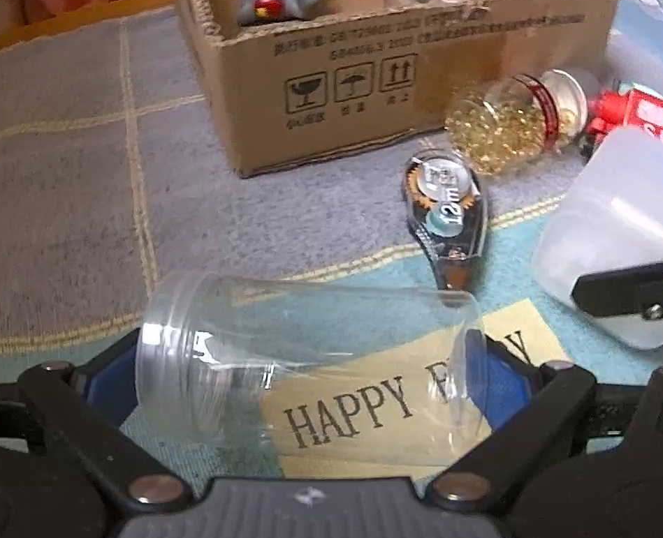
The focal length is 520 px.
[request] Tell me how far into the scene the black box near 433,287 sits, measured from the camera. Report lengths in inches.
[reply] not visible
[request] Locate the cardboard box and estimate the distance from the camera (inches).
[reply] 385,79, 9.3in
